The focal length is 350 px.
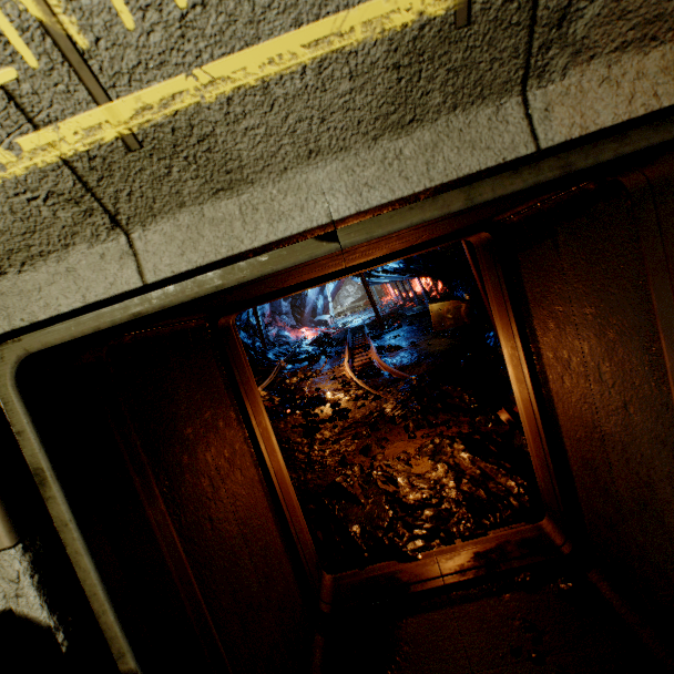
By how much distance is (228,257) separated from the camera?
77 centimetres

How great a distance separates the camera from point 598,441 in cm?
186

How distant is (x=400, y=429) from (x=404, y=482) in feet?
4.75

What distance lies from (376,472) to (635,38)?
4106 mm

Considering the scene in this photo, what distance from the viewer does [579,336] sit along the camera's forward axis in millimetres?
1737

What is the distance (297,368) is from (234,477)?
10236mm

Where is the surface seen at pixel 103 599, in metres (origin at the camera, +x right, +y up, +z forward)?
(-0.67, -0.75, 1.01)

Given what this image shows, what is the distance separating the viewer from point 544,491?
8.82 feet

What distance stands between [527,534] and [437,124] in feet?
10.2

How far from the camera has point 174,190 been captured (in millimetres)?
708

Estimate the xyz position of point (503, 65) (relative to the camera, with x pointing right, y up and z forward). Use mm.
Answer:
(304, 495, 650)

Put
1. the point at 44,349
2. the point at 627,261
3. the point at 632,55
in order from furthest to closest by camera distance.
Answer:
the point at 627,261
the point at 44,349
the point at 632,55

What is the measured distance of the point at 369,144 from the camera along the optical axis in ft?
2.33

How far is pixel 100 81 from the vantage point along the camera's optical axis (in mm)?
566

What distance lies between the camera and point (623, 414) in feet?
5.21

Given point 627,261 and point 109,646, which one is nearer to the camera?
point 109,646

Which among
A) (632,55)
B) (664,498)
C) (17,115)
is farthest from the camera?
(664,498)

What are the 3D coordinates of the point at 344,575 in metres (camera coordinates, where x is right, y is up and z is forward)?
(0.06, -1.97, 2.92)

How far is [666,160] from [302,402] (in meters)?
7.86

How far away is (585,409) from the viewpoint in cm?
188

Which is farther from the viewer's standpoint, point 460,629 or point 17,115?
point 460,629

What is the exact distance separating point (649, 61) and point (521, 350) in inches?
73.2

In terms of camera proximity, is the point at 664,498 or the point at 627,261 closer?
the point at 627,261
